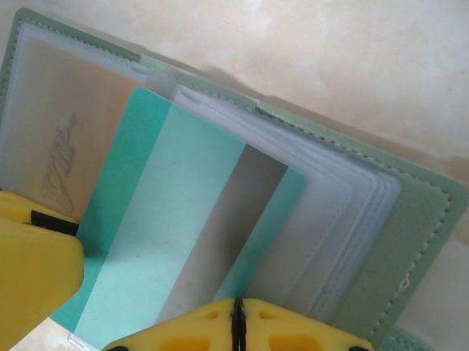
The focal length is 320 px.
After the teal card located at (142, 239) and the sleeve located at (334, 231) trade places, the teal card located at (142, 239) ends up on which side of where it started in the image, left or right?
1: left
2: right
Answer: 2: right
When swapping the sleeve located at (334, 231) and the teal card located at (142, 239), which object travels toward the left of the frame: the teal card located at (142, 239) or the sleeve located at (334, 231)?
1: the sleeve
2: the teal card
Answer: 1: the sleeve
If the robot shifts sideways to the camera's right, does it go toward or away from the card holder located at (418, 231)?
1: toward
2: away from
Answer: 1: toward
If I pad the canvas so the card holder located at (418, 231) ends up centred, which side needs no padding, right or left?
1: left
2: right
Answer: 1: left
